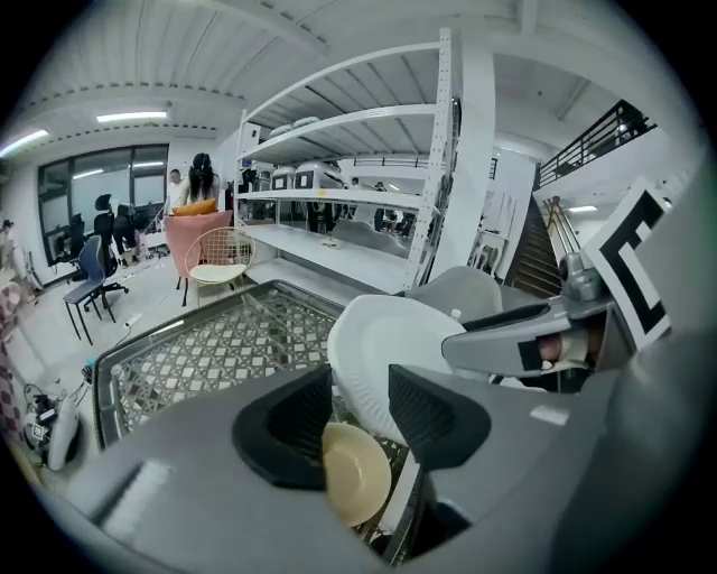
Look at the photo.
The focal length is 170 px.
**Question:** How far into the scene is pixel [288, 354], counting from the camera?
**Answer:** approximately 33.1 cm

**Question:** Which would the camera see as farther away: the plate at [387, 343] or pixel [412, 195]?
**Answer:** pixel [412, 195]

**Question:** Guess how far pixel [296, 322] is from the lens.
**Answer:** approximately 43.3 cm

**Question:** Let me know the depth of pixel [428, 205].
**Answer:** approximately 62.9 cm

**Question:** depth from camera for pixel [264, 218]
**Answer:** approximately 397.0 cm

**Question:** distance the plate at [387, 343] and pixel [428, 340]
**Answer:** approximately 3.9 cm

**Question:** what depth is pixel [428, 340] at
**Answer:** approximately 13.6 cm

